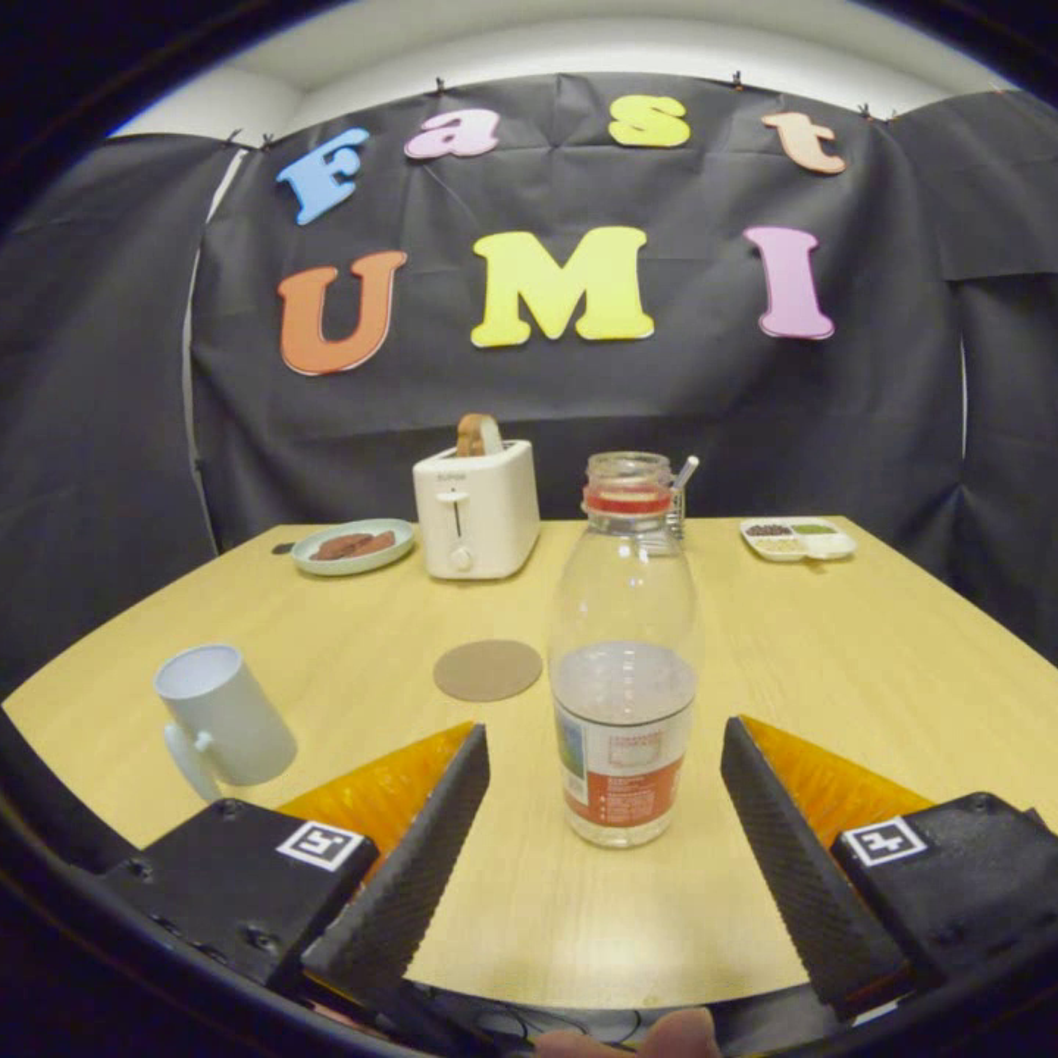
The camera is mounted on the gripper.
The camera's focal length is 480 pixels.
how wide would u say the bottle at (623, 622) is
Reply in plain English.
Just about 6.0 centimetres.
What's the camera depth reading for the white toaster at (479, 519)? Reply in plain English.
I'd say 57.4 centimetres.
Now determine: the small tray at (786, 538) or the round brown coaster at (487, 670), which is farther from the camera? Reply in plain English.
That would be the small tray.
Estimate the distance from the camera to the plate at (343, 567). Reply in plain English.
Its depth is about 63.7 centimetres.
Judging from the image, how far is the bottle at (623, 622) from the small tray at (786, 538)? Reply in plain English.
About 55.4 centimetres, straight-line.
